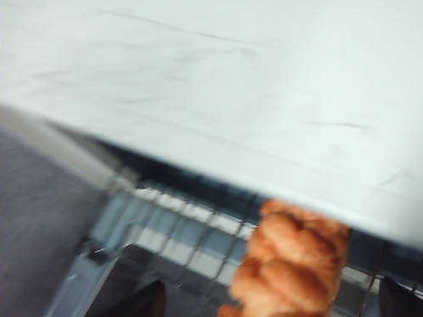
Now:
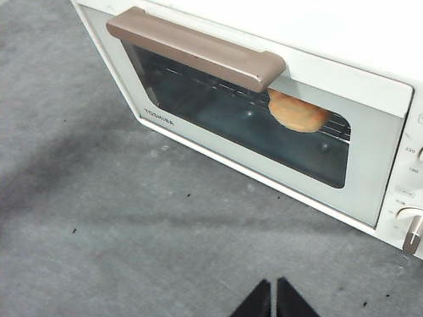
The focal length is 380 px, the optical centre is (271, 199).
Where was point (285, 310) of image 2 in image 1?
on the gripper
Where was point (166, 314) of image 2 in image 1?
out of view
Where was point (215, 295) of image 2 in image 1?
out of view
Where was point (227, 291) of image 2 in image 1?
out of view
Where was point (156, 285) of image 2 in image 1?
out of view
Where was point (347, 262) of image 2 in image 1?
out of view
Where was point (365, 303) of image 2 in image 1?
out of view
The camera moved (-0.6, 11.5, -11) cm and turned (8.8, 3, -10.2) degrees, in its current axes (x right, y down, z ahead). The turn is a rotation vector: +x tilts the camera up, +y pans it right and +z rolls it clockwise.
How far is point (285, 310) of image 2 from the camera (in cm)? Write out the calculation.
Match in image 1: it moves with the camera, so can't triangulate
Depth by eye: about 9.8 cm
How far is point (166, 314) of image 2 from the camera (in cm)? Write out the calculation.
Match in image 1: out of view, so can't triangulate
Depth by eye: about 34.9 cm
